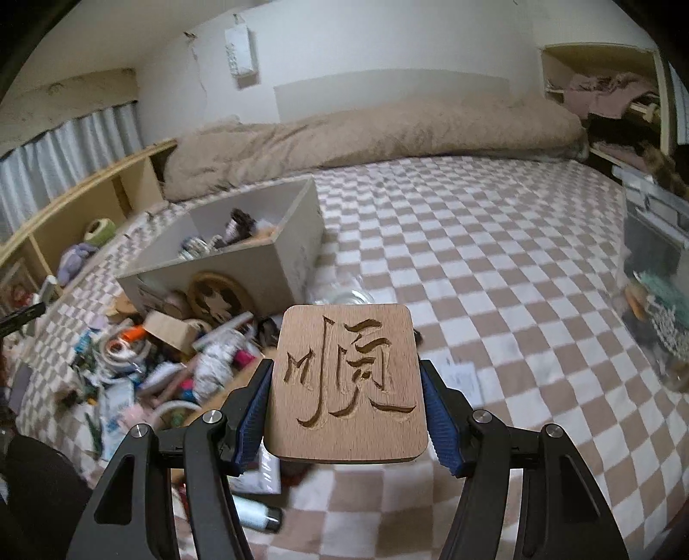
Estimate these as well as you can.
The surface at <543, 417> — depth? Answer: about 170mm
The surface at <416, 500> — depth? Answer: about 148mm
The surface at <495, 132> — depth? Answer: about 724mm
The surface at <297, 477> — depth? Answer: about 180mm
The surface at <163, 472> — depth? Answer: about 54mm
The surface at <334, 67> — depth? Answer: about 884mm
